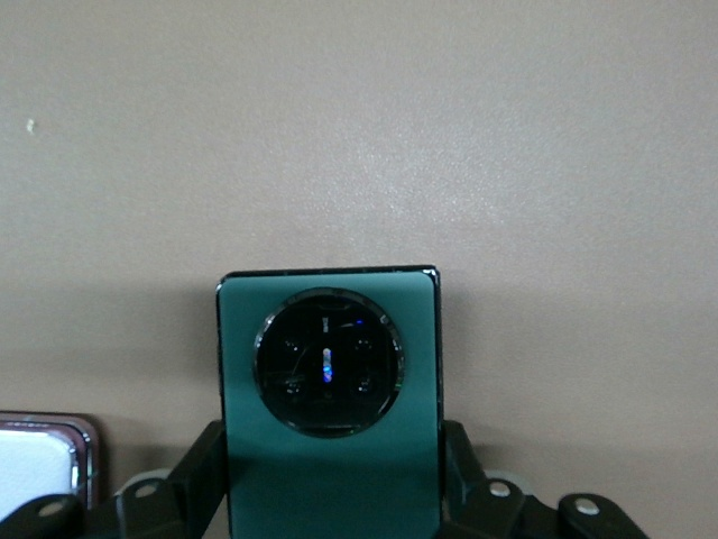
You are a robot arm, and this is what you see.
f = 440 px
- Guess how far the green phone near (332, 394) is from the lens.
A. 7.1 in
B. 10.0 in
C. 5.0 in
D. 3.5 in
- C.
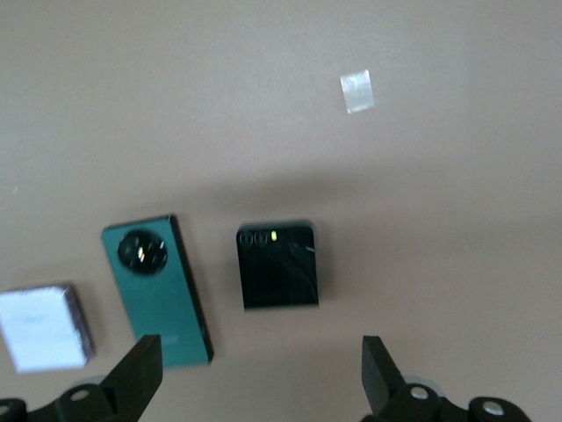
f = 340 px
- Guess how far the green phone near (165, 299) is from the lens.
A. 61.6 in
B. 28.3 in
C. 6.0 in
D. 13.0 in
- D.
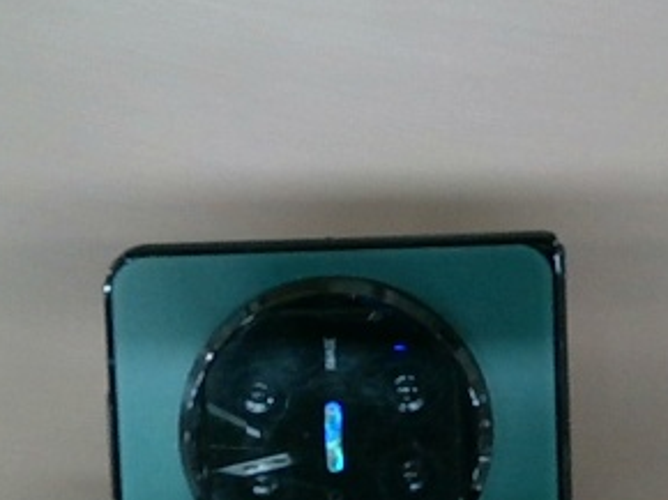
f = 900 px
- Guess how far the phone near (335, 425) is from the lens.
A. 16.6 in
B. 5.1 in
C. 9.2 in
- B.
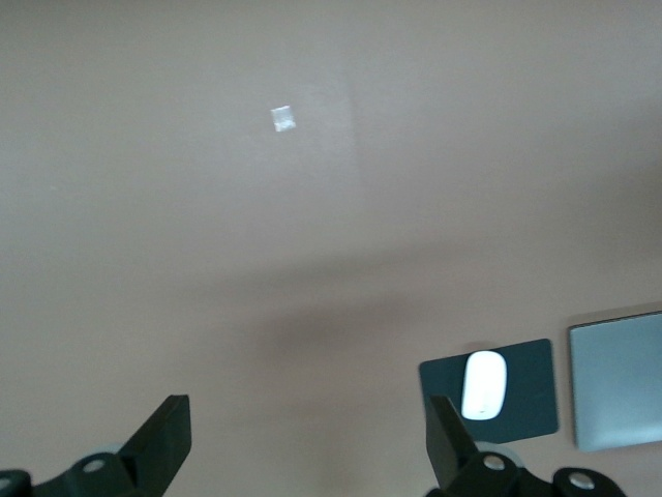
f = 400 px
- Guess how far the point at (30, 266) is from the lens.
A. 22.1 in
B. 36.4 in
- A.
